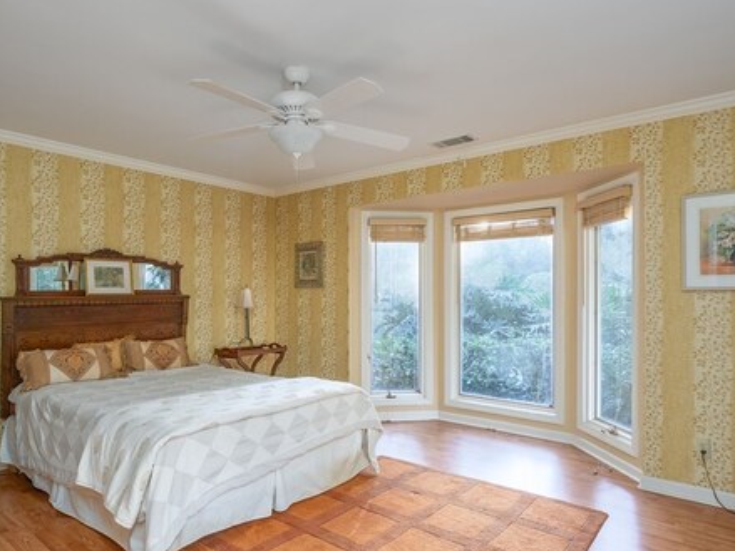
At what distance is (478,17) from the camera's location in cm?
219

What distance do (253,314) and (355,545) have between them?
130 inches

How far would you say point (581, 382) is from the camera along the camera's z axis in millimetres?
4271

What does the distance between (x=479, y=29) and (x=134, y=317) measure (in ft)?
11.9

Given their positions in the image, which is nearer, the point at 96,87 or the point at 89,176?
the point at 96,87

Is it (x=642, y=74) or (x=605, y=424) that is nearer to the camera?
(x=642, y=74)

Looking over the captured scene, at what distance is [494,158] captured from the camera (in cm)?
411

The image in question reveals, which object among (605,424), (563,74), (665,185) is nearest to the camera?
(563,74)

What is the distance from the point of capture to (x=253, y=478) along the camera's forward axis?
2.66m

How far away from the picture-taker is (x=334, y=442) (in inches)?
128

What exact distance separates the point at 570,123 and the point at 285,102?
2.27 m

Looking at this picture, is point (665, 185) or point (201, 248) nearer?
point (665, 185)

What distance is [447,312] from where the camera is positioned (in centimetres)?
512

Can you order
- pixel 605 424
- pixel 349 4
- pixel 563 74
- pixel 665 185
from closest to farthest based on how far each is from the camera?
pixel 349 4 → pixel 563 74 → pixel 665 185 → pixel 605 424

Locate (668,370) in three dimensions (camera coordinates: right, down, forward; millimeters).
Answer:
(2034, 655, 3306)

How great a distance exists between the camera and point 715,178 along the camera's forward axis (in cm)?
318

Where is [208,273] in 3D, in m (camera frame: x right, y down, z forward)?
(-1.69, -0.01, 4.96)

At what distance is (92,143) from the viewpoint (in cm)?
385

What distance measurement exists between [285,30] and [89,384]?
9.19 feet

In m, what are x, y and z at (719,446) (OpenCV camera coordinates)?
(2.23, 1.10, 3.10)

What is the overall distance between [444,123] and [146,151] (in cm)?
253

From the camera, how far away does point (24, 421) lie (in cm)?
319

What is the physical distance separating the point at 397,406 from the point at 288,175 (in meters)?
2.69
